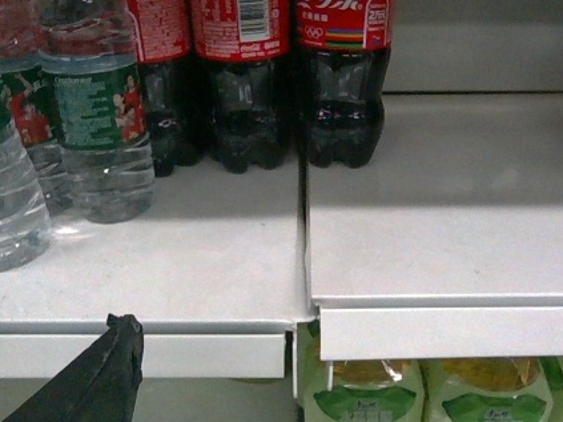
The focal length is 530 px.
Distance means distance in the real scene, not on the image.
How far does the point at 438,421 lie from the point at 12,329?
31.0cm

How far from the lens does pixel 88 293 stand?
345 mm

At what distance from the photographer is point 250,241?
0.390m

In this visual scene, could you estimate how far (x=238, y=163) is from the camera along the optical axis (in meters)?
0.469

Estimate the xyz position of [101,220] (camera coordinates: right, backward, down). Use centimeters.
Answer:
(-13.5, -41.0, 0.7)

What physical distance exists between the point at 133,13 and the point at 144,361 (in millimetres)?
249

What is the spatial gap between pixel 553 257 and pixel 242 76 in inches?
10.42

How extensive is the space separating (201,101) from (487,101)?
330mm

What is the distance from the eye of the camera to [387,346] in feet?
1.037

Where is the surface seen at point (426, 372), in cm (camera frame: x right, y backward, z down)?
(11.8, -42.3, 13.0)

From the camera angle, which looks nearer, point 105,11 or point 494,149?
point 105,11

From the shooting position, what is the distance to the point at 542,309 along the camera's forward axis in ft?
1.006

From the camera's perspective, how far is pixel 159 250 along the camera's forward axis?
38.2cm

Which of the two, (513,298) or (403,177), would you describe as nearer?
(513,298)

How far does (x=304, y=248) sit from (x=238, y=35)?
6.65 inches

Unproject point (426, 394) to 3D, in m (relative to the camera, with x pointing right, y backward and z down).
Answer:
(0.116, -0.418, 0.147)

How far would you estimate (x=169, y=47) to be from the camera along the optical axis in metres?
0.419

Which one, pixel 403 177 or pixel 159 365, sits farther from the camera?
pixel 403 177

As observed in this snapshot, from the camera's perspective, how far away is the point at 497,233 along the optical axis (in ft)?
1.212

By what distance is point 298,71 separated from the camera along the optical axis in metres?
0.443

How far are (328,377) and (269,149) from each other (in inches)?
7.91
